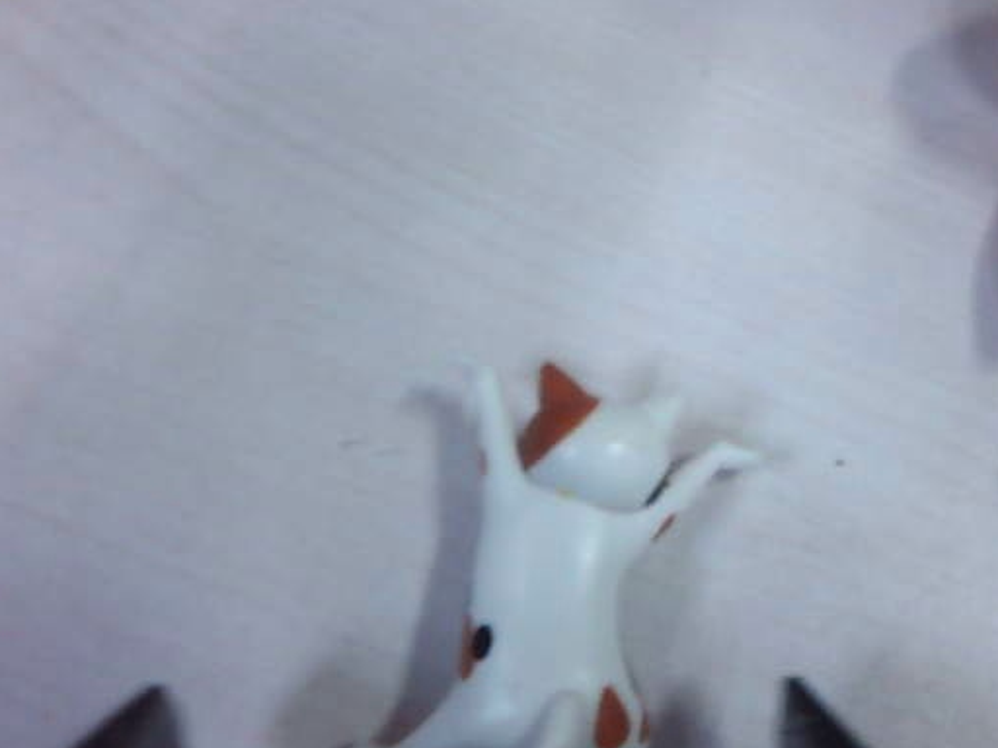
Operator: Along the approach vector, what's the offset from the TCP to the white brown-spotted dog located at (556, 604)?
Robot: Around 13 mm
